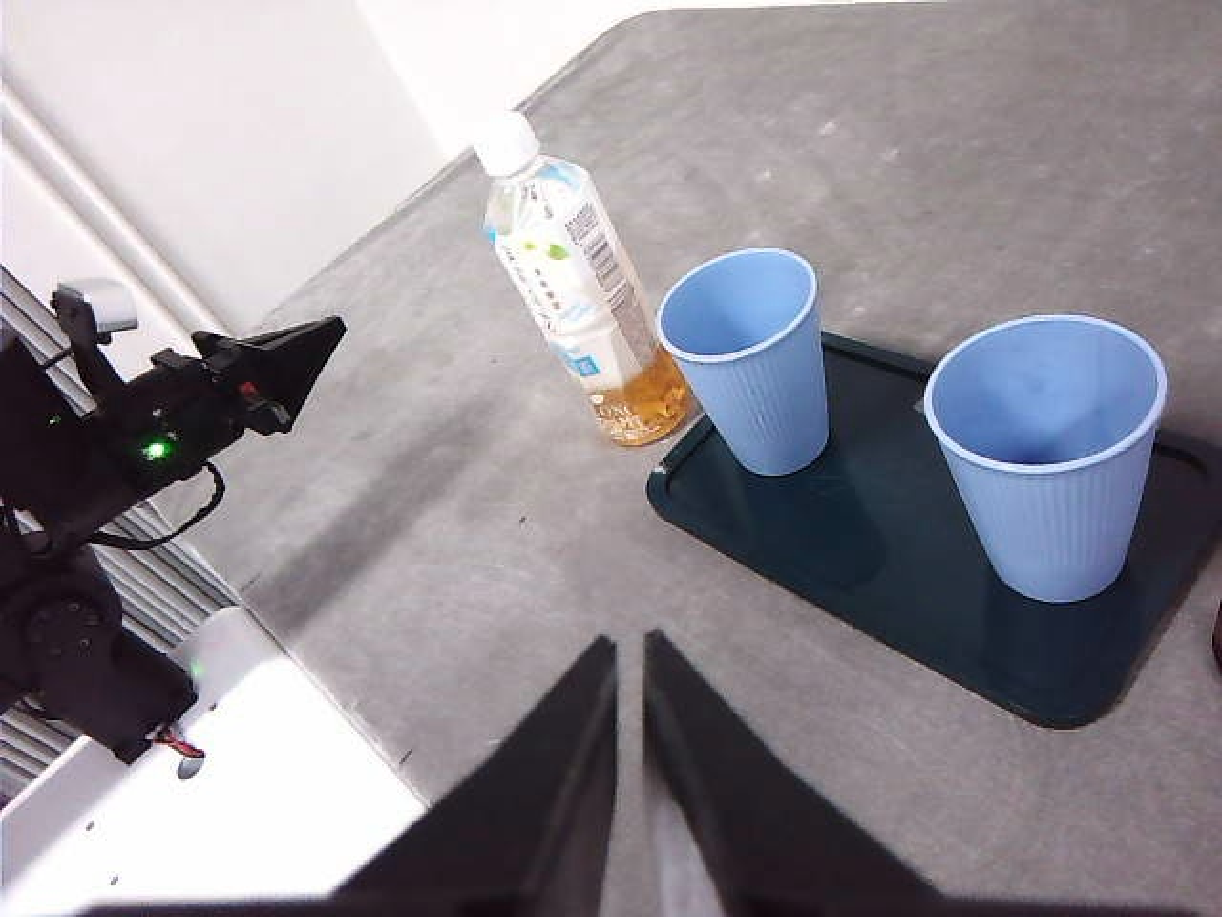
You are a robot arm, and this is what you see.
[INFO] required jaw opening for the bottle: 6.3 cm
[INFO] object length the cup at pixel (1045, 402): 11.6 cm
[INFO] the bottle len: 20.8 cm
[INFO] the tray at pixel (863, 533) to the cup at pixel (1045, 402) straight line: 10.9 cm
